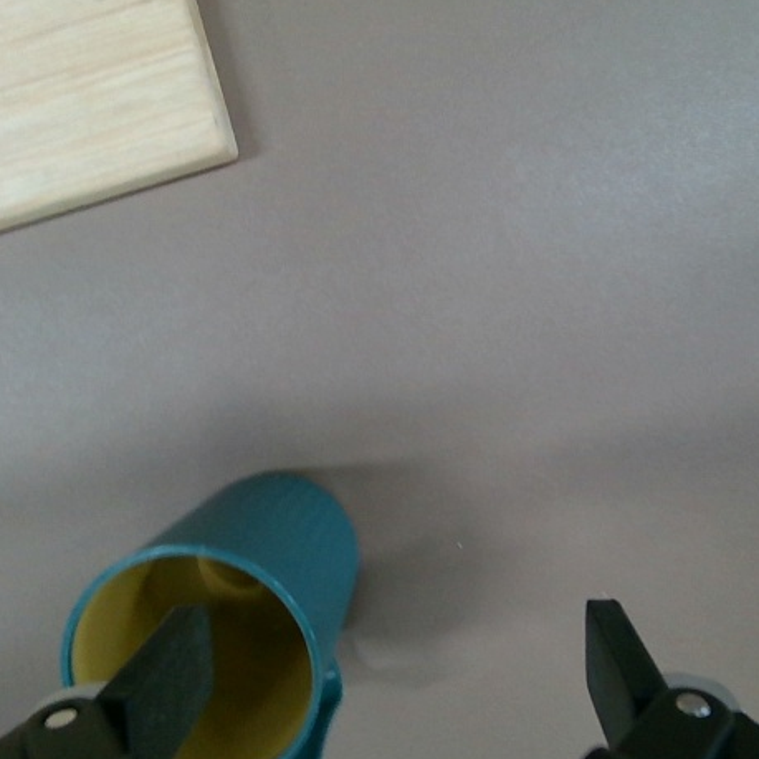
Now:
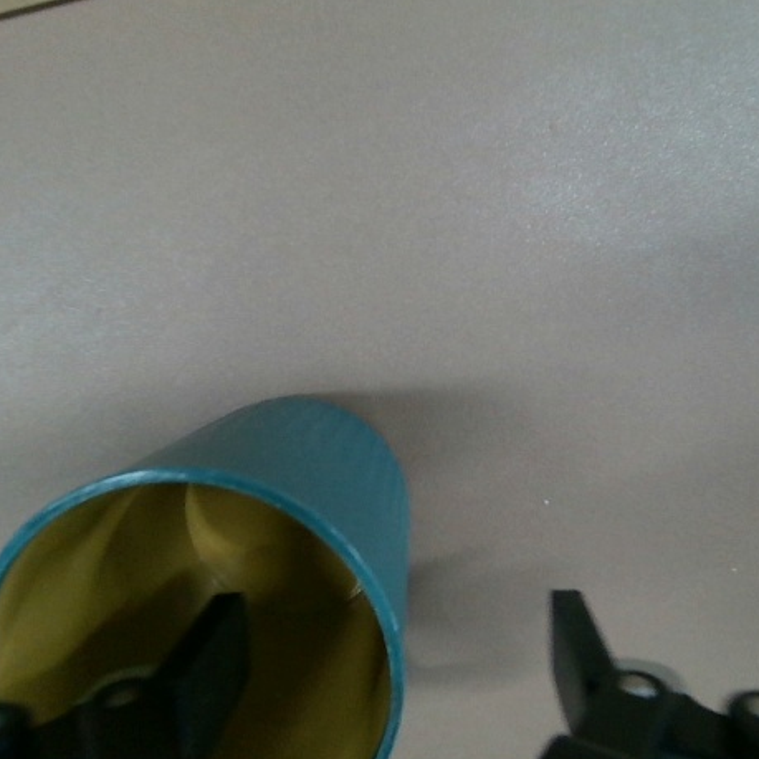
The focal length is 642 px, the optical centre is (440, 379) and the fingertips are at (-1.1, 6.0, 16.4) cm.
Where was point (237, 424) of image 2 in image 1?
[225, 502]
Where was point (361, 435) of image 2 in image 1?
[317, 502]
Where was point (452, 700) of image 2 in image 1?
[391, 695]
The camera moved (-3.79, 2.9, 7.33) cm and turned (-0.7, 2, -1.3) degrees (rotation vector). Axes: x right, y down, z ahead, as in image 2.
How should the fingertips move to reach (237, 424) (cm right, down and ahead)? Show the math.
In image 1: (225, 502)
Lens distortion: small
Without the rotation = (225, 502) rotated by (0.7, -2, 1.3) degrees = (198, 490)
Parallax in y = 490 - 424 = 66 px
Pixels from centre = 490 - 379 = 111 px
Depth = (focal length * move down - pixels from centre * move ahead) / parallax = (642 * 2.9 - 111 * 7.33) / 66 = (1861.8 - 813.63) / 66 = 1048.17 / 66 = 15.9 cm
Right of the camera = (x - centre x) * depth / focal length = (237 - 440) * 15.9 / 642 = -5.0 cm
Down from the camera = (y - centre y) * depth / focal length = (424 - 379) * 15.9 / 642 = 1.1 cm
From the fingertips = (right, down, depth) - fingertips = (-5.0, 1.1, 15.9) - (-1.1, 6.0, 16.4) = (-3.9, -4.9, -0.5) cm
Would closing now pinch that exact spot? no
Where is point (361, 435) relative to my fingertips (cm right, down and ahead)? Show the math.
In image 1: (317, 502)
Lens distortion: small
Without the rotation = (317, 502) rotated by (0.7, -2, 1.3) degrees = (291, 492)
Parallax in x = 291 - 361 = -70 px
Pixels from centre = 291 - 440 = -149 px
Depth = (focal length * move right - pixels from centre * move ahead) / parallax = (642 * (-3.79) - (-149) * 7.33) / (-70) = (-2433.18 - (-1092.17)) / (-70) = -1341.01 / (-70) = 19.2 cm
Right of the camera = (x - centre x) * depth / focal length = (361 - 440) * 19.2 / 642 = -2.4 cm
Down from the camera = (y - centre y) * depth / focal length = (435 - 379) * 19.2 / 642 = 1.7 cm
From the fingertips = (right, down, depth) - fingertips = (-2.4, 1.7, 19.2) - (-1.1, 6.0, 16.4) = (-1.3, -4.3, 2.8) cm
Would closing now pinch that exact spot? no
